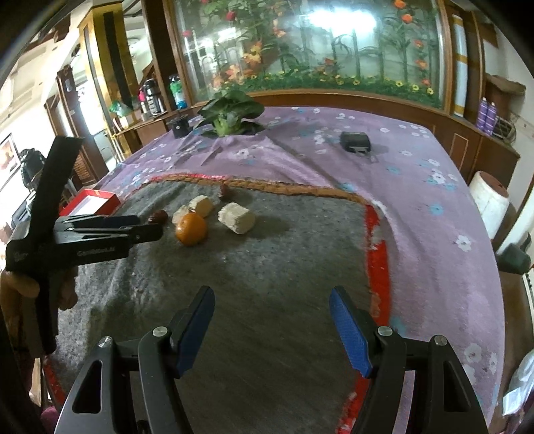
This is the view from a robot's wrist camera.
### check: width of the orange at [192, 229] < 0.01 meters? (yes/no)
No

